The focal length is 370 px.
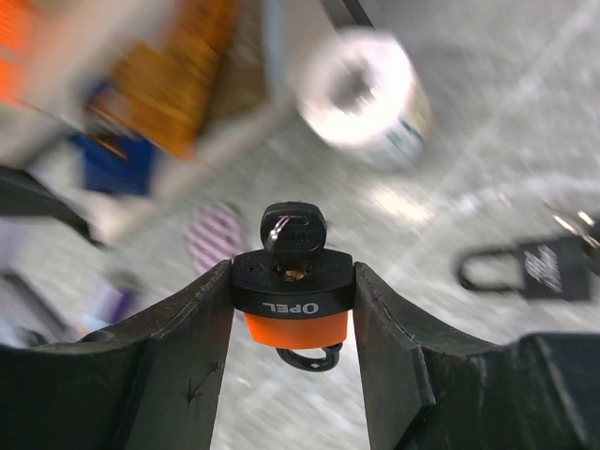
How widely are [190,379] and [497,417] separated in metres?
0.07

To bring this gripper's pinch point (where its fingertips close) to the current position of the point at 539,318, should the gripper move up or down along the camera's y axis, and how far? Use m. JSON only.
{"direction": "down", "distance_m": 0.064}

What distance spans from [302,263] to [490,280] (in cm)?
26.7

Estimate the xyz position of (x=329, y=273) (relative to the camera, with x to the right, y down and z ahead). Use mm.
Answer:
(8, 18, 134)

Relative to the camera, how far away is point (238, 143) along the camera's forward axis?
473 mm

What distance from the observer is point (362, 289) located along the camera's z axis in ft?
0.37

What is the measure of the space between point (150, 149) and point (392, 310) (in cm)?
49.6

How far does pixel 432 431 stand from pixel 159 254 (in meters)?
0.54

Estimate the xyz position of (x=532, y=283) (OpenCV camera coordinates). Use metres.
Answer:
(0.186, 0.050, 0.301)

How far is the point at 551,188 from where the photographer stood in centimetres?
32.0

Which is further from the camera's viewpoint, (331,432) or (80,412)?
(331,432)

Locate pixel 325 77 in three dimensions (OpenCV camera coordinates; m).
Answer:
(0.017, -0.129, 0.326)

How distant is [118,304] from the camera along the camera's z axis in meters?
0.54

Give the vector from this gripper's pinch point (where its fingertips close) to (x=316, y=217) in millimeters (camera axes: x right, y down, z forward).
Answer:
(9, -20, -23)

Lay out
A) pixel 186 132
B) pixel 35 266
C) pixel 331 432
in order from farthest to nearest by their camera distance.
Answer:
pixel 35 266 → pixel 186 132 → pixel 331 432

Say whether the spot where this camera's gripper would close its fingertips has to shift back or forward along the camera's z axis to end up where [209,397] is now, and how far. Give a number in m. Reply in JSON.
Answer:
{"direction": "back", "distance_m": 0.047}

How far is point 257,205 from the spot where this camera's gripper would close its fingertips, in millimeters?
323

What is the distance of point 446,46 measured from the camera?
37.3 cm

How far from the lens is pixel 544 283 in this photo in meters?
0.30

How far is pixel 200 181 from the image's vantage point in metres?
0.51

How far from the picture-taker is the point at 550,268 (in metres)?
0.29

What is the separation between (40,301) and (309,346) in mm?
736

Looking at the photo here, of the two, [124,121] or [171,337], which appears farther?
[124,121]

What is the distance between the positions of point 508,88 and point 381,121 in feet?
0.47

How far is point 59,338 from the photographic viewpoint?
0.64 meters

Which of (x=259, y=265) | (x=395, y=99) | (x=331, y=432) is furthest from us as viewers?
(x=331, y=432)

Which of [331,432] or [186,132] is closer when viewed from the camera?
[331,432]
